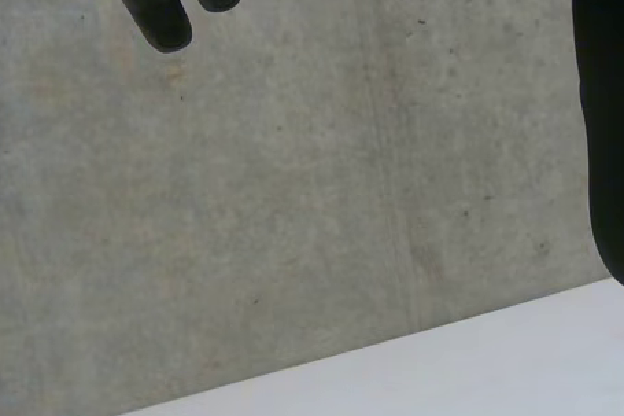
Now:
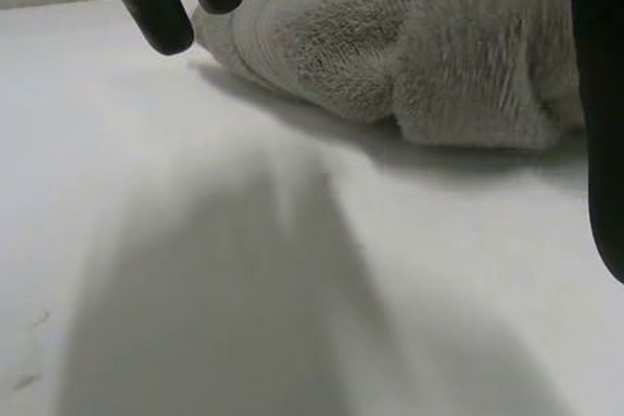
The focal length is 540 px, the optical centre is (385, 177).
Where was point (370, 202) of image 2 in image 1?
out of view
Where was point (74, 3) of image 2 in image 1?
[176, 403]
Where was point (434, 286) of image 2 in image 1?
out of view
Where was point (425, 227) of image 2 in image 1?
out of view
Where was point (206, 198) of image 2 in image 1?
out of view
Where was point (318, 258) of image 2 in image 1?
out of view
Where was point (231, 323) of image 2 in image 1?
out of view
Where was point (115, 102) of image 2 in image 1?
out of view
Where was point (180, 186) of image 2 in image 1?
out of view
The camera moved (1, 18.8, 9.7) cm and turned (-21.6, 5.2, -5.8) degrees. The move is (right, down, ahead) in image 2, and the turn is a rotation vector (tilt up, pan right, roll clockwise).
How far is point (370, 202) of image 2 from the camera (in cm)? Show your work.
In image 1: out of view, so can't triangulate
Estimated depth ≈ 21.1 cm
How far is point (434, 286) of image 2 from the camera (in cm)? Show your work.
In image 1: out of view, so can't triangulate
Estimated depth ≈ 16.7 cm
